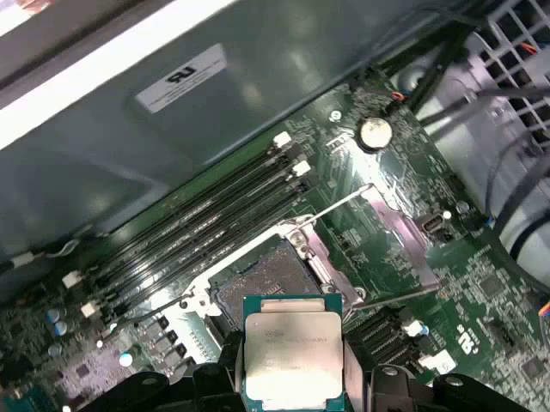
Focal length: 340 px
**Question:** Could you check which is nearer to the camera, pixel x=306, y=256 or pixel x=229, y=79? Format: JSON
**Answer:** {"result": "pixel x=229, y=79"}

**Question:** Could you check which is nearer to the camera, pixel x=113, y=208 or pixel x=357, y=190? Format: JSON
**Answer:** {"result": "pixel x=113, y=208"}

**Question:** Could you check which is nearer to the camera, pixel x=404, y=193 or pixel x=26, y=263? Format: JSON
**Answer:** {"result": "pixel x=26, y=263"}

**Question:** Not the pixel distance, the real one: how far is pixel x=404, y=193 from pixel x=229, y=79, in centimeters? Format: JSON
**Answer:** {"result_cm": 14.8}

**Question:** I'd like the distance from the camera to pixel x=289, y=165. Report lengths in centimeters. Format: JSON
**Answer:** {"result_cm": 21.5}

